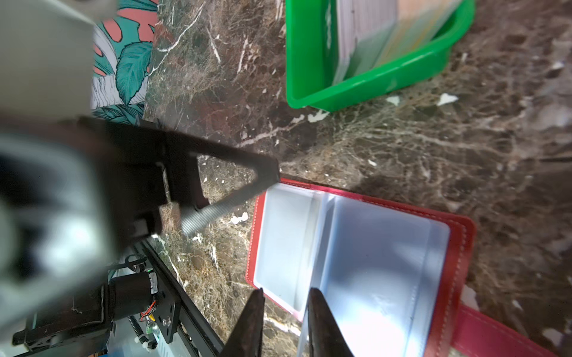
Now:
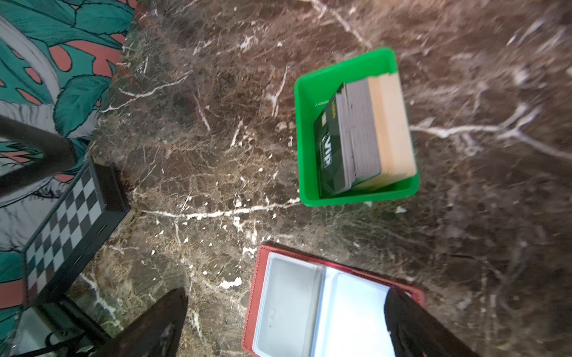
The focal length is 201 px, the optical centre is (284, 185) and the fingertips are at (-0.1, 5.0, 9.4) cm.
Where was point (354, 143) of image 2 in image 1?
out of view
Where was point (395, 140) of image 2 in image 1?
out of view
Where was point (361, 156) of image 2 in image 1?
[366, 4]
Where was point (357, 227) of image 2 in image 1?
[375, 138]
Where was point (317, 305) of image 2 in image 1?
[313, 237]
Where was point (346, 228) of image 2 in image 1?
[360, 143]
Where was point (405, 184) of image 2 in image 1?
[445, 26]
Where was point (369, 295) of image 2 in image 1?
[380, 226]
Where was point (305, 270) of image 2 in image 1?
[301, 198]
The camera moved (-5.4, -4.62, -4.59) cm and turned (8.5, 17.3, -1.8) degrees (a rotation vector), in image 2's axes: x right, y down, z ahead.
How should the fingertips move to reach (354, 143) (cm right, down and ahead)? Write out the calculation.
In image 1: out of view, so can't triangulate
Estimated depth ≈ 17.1 cm
Right of the camera ≈ 6.0 cm
Down from the camera ≈ -3.4 cm
From the fingertips = (right, down, depth) - fingertips = (6.0, -3.4, 17.1) - (-0.1, 5.0, 9.4) = (6.1, -8.4, 7.7) cm
Between the fingers? no
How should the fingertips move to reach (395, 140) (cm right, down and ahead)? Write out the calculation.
In image 1: out of view, so can't triangulate
Estimated depth ≈ 15.9 cm
Right of the camera ≈ 8.9 cm
Down from the camera ≈ -3.3 cm
From the fingertips = (right, down, depth) - fingertips = (8.9, -3.3, 15.9) - (-0.1, 5.0, 9.4) = (9.0, -8.3, 6.5) cm
Between the fingers? no
